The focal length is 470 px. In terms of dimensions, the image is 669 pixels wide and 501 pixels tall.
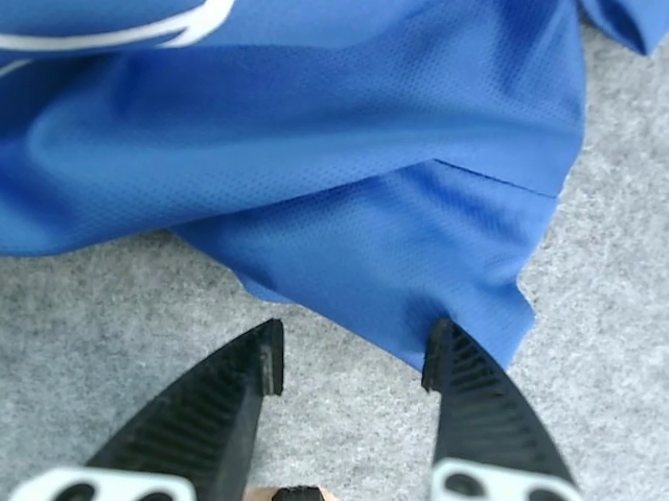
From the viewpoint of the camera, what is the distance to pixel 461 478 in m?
0.075

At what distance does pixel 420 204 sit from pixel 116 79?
0.088 m

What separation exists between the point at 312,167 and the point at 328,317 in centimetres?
4.6

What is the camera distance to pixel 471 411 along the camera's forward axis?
9.1cm

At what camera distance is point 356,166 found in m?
0.123

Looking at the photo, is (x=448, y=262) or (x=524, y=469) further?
(x=448, y=262)

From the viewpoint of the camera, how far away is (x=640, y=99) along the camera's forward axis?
0.460 ft

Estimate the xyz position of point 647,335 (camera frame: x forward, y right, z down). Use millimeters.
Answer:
(159, 103, 29)

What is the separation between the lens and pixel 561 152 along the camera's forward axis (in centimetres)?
13.8

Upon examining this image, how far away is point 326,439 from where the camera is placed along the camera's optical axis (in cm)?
16.1

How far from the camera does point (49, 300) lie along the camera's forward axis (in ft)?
0.470

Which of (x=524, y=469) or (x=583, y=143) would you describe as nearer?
(x=524, y=469)

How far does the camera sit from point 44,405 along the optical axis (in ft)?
0.496

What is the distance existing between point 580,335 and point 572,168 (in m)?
0.056

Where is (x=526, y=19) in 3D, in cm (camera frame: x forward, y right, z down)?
(12.8, 5.0, -6.3)

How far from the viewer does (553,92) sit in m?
0.133

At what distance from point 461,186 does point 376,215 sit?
2.6 cm

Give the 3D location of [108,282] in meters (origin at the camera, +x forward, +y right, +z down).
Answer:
(0.143, -0.071, 0.010)

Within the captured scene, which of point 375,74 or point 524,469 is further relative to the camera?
point 375,74

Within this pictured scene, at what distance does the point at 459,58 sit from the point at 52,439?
0.173m

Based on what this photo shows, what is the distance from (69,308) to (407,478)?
125 mm
